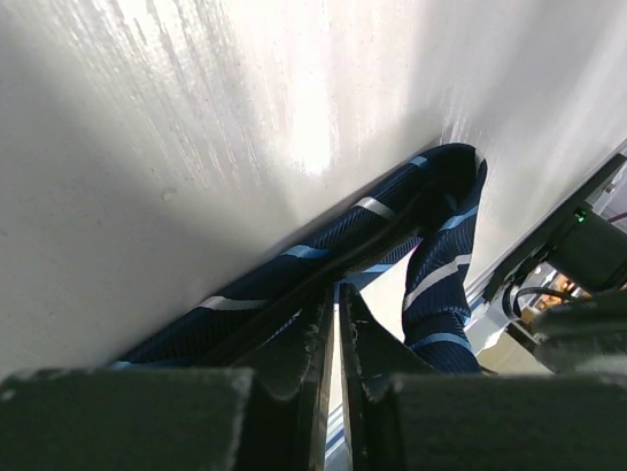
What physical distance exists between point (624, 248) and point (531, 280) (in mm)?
80

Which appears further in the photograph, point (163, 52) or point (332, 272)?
point (332, 272)

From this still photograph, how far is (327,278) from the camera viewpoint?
0.129m

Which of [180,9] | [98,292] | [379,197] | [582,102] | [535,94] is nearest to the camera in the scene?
[180,9]

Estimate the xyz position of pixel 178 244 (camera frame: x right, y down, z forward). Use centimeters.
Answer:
(-2.6, 0.2, 8.9)

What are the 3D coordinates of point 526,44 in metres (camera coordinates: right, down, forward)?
(0.066, -0.059, 0.135)

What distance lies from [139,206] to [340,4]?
48mm

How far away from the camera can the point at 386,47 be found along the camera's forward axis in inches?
3.64

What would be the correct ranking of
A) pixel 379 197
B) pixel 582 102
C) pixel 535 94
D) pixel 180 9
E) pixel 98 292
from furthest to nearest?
1. pixel 582 102
2. pixel 535 94
3. pixel 379 197
4. pixel 98 292
5. pixel 180 9

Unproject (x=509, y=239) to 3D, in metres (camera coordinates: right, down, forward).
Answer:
(0.145, 0.003, 0.325)

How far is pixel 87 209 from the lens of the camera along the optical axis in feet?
0.230

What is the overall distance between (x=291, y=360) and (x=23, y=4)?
0.216 ft

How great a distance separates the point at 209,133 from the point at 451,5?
63mm

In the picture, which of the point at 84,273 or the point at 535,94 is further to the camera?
the point at 535,94

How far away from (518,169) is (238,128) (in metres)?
0.183

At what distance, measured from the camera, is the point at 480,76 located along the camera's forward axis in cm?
12.8

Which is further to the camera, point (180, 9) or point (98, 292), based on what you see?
point (98, 292)

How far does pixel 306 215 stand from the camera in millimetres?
113

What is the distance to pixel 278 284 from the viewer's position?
0.384 ft

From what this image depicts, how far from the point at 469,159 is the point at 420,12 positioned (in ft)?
0.199

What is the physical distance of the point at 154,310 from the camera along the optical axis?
97 millimetres

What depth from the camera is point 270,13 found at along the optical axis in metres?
0.069

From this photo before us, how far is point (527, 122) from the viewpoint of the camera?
0.184 m
